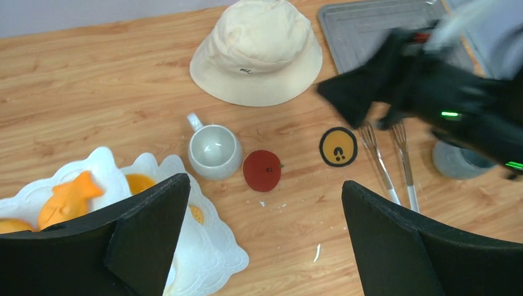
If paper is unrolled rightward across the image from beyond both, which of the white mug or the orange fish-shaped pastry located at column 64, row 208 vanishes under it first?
The orange fish-shaped pastry.
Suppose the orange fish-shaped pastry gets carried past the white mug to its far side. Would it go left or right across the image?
Right.
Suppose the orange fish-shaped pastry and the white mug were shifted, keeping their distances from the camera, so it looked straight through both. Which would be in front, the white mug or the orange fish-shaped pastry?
The orange fish-shaped pastry.
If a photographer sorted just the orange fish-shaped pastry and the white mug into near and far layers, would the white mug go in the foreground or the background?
The background.
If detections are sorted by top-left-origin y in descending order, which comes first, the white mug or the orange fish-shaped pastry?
The orange fish-shaped pastry.
